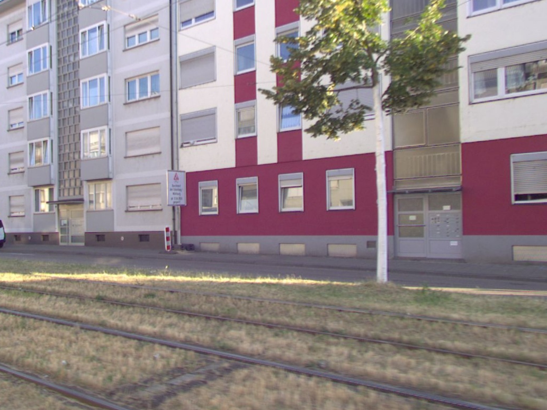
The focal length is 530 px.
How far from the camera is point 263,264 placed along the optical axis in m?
18.8

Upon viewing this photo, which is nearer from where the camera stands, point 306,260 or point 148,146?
point 306,260

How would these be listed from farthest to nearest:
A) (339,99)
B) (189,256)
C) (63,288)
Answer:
(189,256), (339,99), (63,288)

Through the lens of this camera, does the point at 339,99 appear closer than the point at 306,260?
Yes

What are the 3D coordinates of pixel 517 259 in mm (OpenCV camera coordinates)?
(7321, 1627, 17513)

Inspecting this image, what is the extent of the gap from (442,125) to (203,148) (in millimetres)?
10632

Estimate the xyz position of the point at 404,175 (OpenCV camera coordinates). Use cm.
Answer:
(449, -97, 1944)

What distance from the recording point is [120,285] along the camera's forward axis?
936 cm

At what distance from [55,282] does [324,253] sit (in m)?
12.4

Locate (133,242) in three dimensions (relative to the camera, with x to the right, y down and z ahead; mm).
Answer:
(-7158, 1884, 26340)

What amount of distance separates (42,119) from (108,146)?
5964 mm

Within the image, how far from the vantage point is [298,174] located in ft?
70.8

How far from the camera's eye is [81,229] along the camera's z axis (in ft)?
93.5

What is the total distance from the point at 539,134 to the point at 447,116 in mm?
7810

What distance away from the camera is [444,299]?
876cm

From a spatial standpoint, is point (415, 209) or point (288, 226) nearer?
point (415, 209)

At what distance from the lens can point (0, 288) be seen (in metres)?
9.07

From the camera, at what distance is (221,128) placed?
2360 centimetres

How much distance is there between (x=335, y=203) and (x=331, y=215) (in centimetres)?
68

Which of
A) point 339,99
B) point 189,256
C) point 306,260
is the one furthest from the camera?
point 189,256

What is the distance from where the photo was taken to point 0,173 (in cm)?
3260

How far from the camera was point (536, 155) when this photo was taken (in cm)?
1730

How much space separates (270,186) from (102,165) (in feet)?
33.6
